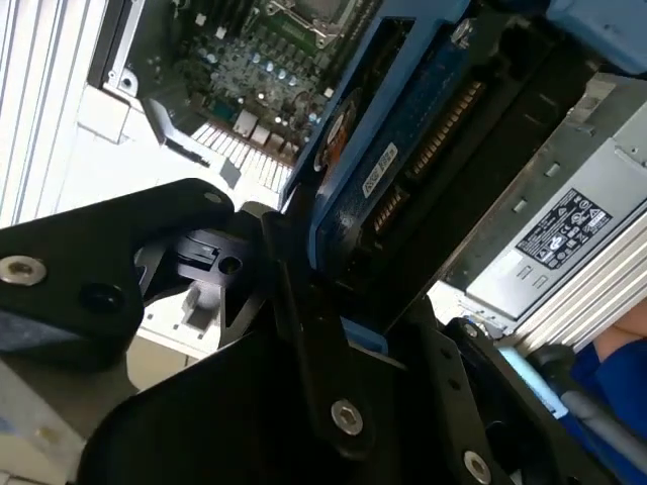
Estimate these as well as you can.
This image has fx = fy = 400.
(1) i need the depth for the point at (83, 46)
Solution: 16.1 inches
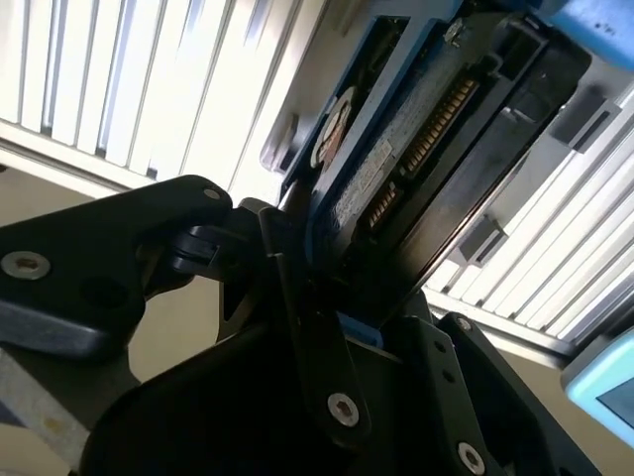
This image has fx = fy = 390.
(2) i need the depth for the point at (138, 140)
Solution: 11.8 inches
